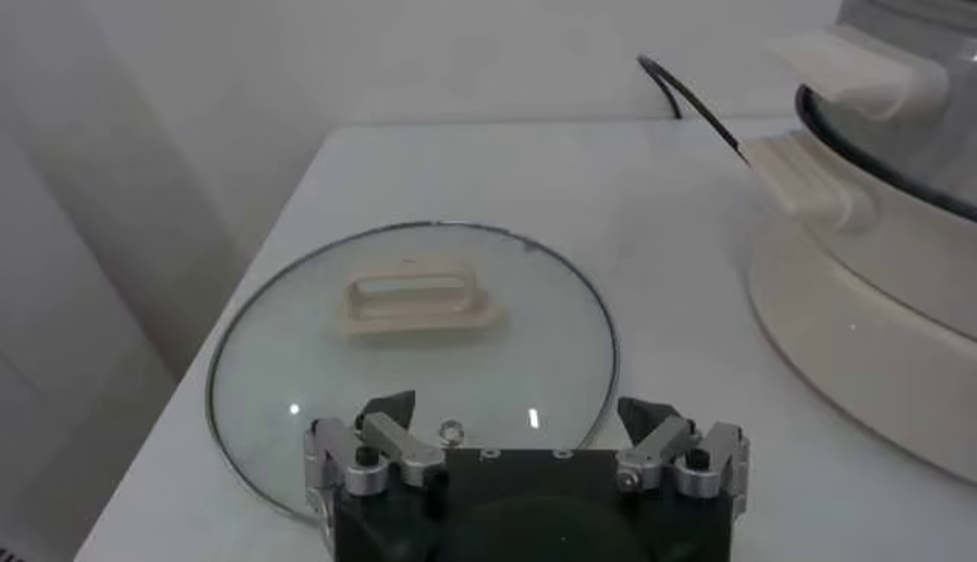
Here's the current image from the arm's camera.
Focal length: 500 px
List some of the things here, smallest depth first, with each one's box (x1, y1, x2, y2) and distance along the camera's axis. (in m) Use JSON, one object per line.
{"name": "glass lid", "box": [206, 223, 617, 516], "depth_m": 0.356}
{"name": "black power cord", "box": [637, 55, 748, 163], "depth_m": 0.610}

